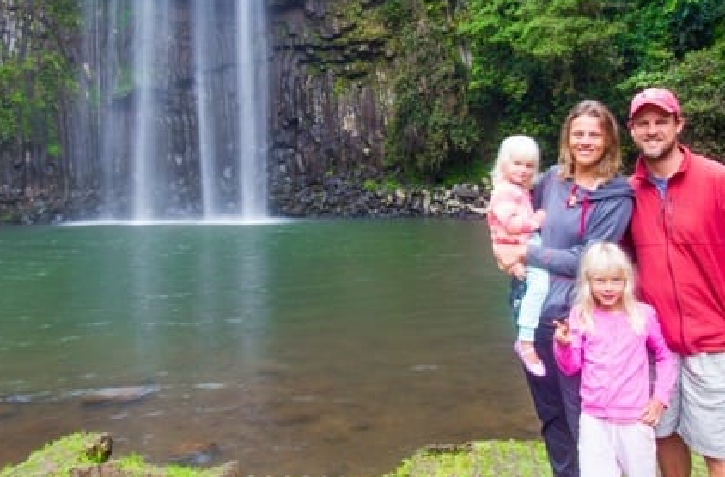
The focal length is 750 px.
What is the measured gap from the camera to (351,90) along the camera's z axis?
79.4 ft

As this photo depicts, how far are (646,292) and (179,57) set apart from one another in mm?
23608

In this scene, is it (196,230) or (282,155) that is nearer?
(196,230)

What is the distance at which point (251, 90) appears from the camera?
24305 millimetres

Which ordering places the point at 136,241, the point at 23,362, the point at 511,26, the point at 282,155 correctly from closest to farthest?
the point at 23,362 < the point at 136,241 < the point at 511,26 < the point at 282,155

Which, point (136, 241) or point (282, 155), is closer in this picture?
point (136, 241)

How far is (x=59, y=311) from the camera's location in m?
8.48

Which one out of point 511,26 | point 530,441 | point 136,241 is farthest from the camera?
point 511,26

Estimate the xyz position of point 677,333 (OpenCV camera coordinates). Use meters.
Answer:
(1.03, 0.31, 2.44)

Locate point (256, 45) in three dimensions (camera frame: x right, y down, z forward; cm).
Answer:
(-346, -637, 2440)

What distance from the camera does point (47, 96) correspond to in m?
23.2

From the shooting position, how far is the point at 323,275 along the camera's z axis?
1077cm

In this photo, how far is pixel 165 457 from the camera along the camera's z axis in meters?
4.33

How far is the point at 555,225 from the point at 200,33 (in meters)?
23.5

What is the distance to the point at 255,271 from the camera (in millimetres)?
11274

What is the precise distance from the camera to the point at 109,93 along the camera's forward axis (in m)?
23.7

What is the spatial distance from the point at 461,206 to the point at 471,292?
40.6 ft

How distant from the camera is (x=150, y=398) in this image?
5.34 m

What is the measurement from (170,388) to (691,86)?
1418cm

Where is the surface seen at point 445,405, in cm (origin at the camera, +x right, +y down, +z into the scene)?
(55, 108, 496)

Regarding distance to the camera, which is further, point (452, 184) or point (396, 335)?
point (452, 184)

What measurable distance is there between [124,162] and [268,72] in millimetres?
5395

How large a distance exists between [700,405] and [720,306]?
1.08 ft
